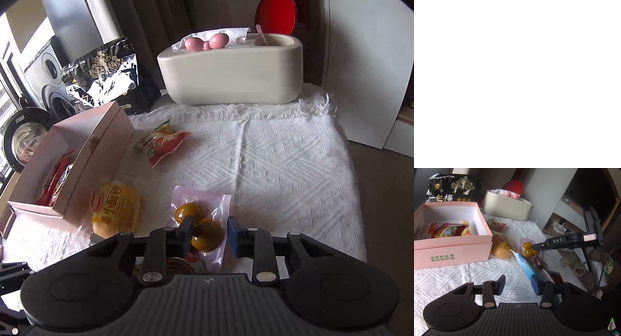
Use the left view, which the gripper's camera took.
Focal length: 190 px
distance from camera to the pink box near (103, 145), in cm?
23.8 cm, roughly.
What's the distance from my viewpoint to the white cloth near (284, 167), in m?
Depth: 0.208 m.
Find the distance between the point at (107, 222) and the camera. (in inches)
Estimated at 6.8 in.
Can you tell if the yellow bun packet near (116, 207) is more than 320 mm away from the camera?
no
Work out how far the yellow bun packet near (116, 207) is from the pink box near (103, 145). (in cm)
I get 10.6 cm.
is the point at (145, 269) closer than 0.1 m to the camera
yes
